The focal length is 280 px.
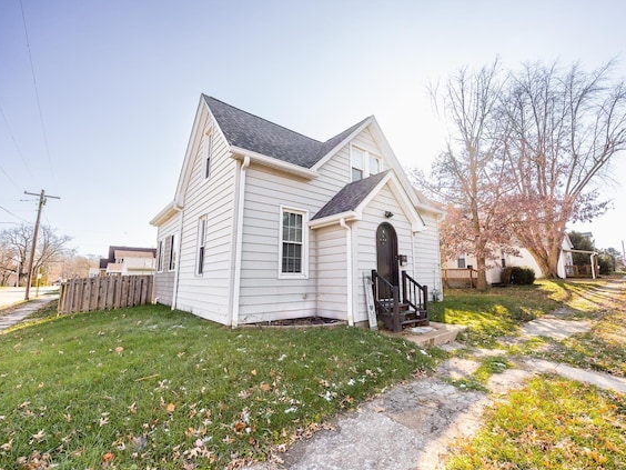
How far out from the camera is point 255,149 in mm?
7074

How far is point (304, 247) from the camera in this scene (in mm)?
7553

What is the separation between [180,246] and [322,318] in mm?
6153

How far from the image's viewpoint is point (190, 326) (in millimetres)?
6581

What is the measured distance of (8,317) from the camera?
36.8 feet

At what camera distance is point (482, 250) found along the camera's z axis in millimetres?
13873

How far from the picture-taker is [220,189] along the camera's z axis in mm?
7639

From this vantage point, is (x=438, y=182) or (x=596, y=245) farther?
(x=596, y=245)

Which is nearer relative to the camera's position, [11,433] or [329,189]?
[11,433]

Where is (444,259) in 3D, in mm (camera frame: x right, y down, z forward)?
(8376, 1546, 17376)

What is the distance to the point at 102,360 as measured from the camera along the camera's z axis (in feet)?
14.9

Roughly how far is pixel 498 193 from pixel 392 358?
13.8m

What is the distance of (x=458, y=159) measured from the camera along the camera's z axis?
15.5 m

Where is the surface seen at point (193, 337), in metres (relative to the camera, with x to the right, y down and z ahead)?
(-2.32, 2.00, 5.57)

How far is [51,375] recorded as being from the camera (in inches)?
160

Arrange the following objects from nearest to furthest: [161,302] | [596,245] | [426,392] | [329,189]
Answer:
1. [426,392]
2. [329,189]
3. [161,302]
4. [596,245]

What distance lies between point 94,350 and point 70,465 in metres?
3.31

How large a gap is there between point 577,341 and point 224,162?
9.24 m

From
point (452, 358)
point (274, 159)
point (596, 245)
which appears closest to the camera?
point (452, 358)

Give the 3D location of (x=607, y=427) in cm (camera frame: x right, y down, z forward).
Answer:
(299, 194, 270)

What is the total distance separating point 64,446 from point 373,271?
5.84 metres

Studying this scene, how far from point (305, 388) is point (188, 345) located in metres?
2.61

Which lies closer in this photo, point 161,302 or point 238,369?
point 238,369
